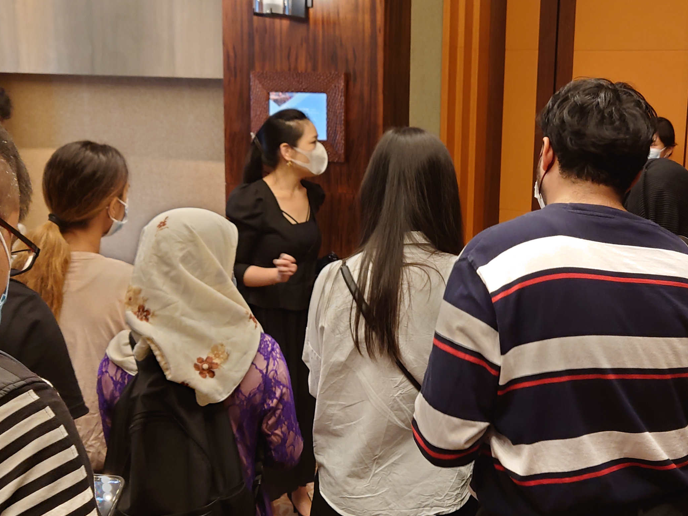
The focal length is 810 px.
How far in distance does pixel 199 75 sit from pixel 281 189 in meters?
1.79

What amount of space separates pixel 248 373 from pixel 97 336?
682 mm

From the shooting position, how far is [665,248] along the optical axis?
1429 millimetres

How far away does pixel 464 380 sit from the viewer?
1.43 metres

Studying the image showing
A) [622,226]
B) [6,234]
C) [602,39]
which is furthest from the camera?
[602,39]

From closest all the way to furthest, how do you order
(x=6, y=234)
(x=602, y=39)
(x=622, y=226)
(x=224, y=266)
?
(x=6, y=234) < (x=622, y=226) < (x=224, y=266) < (x=602, y=39)

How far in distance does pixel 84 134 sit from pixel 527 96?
320 centimetres

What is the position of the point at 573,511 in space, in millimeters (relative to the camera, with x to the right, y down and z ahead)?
(405, 447, 1395)

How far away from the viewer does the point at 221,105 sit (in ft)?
17.6

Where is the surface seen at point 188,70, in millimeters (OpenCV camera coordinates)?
(-960, -1187, 5260)

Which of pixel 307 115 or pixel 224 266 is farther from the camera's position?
pixel 307 115

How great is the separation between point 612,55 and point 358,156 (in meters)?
1.49

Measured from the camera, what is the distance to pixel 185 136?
5.53m

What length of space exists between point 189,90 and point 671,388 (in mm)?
4552

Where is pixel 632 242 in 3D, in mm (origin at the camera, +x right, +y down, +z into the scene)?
(521, -29, 1410)

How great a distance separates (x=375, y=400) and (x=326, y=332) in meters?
0.19

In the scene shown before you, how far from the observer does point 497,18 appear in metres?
4.54

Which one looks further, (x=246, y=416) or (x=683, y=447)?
(x=246, y=416)

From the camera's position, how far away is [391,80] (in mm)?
4373

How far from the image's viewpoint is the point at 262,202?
364 centimetres

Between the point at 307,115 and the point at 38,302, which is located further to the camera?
the point at 307,115

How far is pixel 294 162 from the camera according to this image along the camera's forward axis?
373cm

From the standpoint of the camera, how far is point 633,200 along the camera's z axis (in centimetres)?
352
